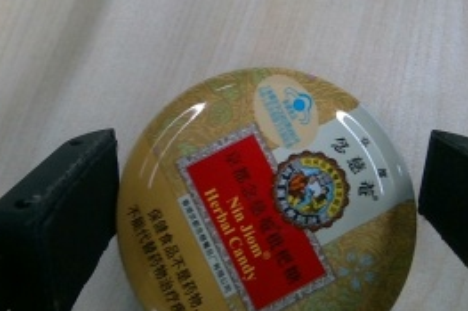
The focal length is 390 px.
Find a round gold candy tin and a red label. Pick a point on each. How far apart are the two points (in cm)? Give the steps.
Round gold candy tin: pixel (266, 215), depth ≈ 8.9 cm
Red label: pixel (271, 253), depth ≈ 8.8 cm
Difference across the image ≈ 0.8 cm
Depth difference = 8.9 - 8.8 = 0.1 cm
Total distance = sqrt(difference across the image^2 + depth difference^2) = sqrt(0.8^2 + 0.1^2) = 0.8 cm
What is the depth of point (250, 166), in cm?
9.1
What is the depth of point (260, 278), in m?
0.087
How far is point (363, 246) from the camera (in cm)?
8.8
